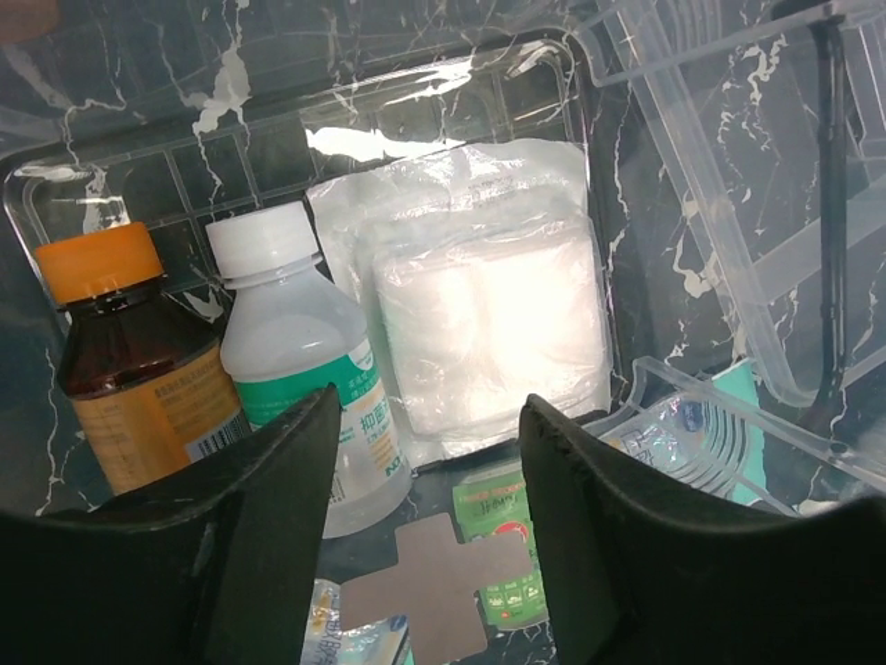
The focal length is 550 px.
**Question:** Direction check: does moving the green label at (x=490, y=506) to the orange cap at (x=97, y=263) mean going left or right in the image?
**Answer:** left

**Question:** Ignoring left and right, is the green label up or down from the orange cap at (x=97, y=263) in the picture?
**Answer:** down

